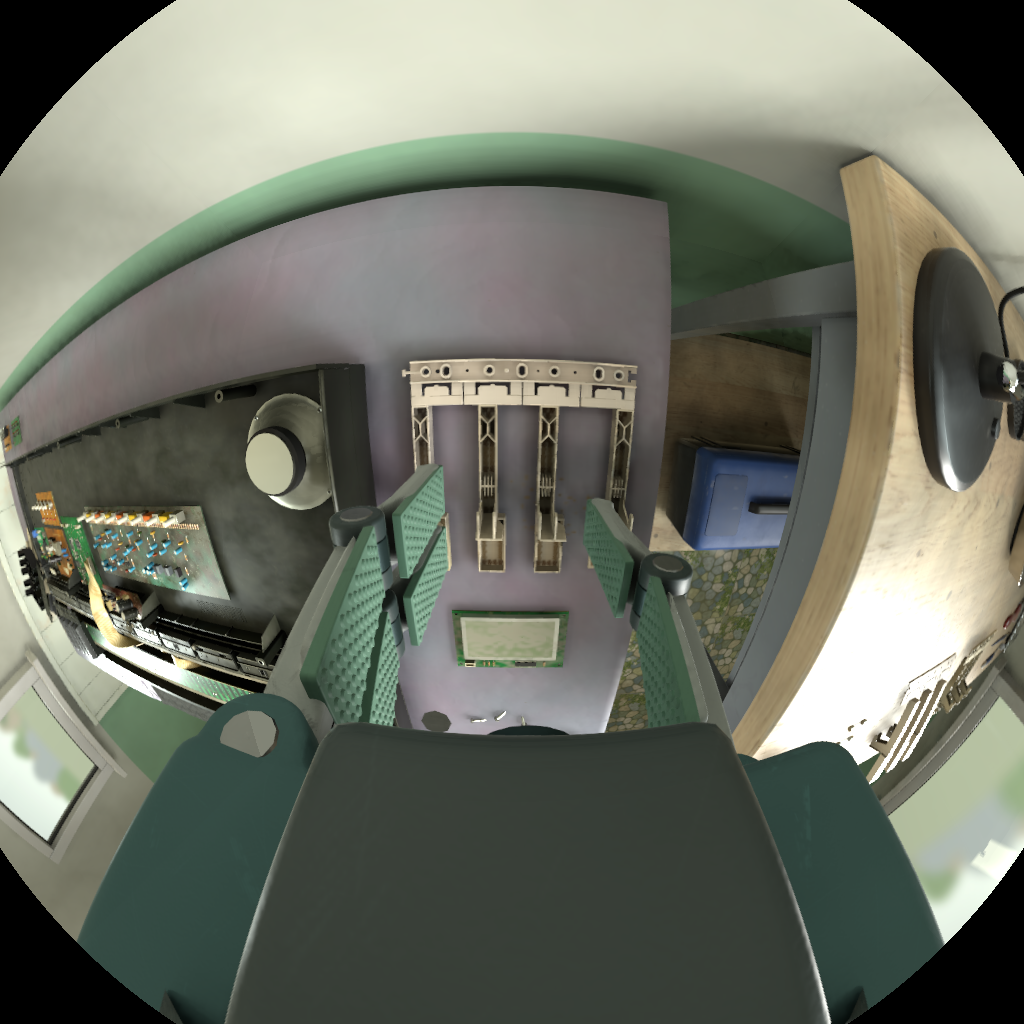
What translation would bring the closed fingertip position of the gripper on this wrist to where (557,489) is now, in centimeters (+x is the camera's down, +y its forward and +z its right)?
(-3.1, 11.9, 3.5)

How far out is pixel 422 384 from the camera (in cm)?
26.4

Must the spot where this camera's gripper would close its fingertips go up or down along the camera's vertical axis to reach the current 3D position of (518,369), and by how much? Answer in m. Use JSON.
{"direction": "up", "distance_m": 0.113}

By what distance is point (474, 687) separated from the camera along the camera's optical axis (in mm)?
381

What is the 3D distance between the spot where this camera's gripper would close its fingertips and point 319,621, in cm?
11.6

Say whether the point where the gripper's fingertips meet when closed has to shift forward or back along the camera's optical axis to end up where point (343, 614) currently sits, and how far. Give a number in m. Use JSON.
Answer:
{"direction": "back", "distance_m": 0.103}

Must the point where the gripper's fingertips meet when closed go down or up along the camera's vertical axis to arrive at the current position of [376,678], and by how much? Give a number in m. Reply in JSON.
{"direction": "down", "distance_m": 0.036}

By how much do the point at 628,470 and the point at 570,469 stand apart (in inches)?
1.80

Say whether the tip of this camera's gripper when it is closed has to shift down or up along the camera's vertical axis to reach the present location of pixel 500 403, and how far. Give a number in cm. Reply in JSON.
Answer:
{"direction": "up", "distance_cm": 9.0}

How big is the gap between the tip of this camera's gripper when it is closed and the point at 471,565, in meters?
0.154

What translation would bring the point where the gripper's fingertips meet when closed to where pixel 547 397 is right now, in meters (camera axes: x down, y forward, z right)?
(-0.095, 0.080, 0.024)

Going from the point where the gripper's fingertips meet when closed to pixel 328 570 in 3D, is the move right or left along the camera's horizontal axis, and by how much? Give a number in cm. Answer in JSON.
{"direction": "left", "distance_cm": 5.5}

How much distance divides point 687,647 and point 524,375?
0.212 metres

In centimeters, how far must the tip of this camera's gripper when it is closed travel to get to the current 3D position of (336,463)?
13.1

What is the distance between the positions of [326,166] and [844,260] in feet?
1.631

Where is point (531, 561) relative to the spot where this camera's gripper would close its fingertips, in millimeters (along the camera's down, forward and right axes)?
(30, 143, 15)

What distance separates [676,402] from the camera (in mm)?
743

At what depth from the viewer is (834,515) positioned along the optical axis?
17.4cm

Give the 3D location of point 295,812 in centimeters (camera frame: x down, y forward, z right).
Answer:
(1.9, 1.5, -1.3)

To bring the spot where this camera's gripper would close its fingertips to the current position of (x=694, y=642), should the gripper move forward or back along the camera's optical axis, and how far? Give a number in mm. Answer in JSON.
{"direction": "back", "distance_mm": 81}
